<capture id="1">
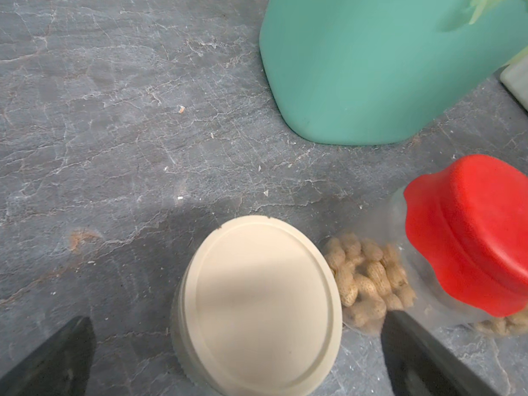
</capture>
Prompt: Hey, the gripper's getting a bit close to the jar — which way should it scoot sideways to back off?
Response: left

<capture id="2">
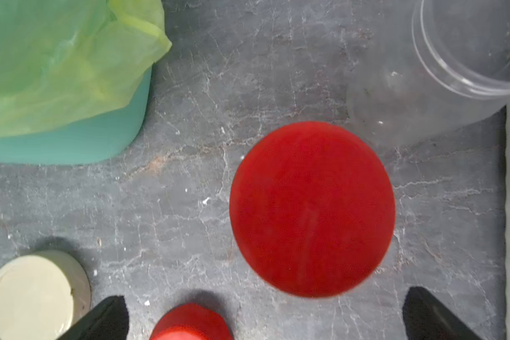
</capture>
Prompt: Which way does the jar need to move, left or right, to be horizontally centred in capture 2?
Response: left

